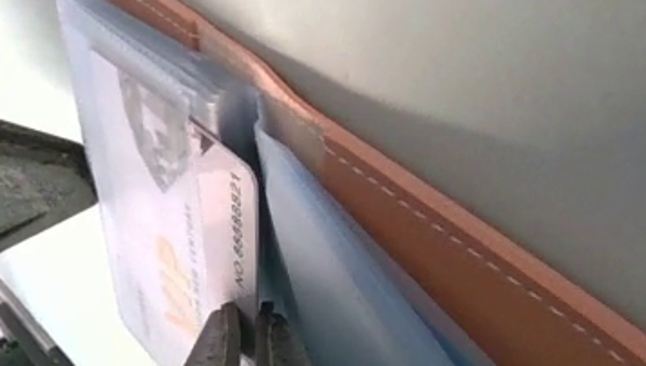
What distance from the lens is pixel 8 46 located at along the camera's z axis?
10.93 inches

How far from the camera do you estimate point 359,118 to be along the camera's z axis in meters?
0.111

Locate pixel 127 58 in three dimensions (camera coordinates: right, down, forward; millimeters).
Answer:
(-37, -23, 145)

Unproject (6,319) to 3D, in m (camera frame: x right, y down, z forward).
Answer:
(-0.231, 0.099, 0.545)

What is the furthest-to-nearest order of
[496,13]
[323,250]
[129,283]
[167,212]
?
[129,283], [167,212], [323,250], [496,13]

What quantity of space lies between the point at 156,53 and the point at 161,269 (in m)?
0.050

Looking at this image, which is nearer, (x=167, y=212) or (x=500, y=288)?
(x=500, y=288)

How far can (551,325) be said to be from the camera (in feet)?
0.301

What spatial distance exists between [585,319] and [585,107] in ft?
0.078

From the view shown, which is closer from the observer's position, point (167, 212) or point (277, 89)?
point (277, 89)

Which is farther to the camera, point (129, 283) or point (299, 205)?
point (129, 283)

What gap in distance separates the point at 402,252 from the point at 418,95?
25mm

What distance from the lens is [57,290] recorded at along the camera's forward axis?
0.381 m

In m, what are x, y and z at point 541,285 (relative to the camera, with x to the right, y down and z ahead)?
(0.025, 0.012, 0.092)

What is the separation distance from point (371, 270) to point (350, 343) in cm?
1.3

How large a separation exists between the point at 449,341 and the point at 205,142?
0.174ft

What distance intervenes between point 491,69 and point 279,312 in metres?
0.065

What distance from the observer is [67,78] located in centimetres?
22.8

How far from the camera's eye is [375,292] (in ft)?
0.362

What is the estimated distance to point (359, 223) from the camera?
4.66 inches

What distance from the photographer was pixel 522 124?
3.44 inches

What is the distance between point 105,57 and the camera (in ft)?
0.504

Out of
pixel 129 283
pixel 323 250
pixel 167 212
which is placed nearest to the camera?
pixel 323 250
